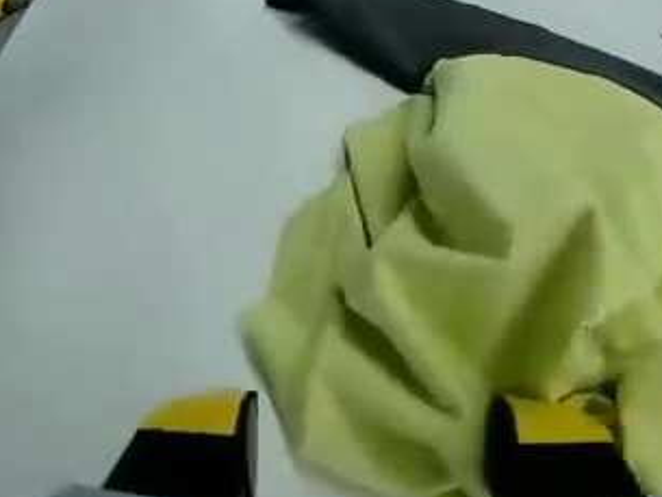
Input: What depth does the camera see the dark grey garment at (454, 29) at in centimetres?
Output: 27.1 centimetres.
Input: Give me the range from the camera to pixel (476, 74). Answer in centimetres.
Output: 20.0 centimetres.
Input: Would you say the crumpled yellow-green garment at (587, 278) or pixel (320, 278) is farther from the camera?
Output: Pixel (320, 278).
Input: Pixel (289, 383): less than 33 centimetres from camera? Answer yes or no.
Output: Yes.
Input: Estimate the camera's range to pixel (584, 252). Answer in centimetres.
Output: 11.7 centimetres.
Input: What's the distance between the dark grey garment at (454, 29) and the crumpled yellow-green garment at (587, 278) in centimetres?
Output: 22.2 centimetres.
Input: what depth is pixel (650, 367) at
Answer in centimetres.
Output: 10.8 centimetres.
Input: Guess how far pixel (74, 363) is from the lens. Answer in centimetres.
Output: 13.7 centimetres.
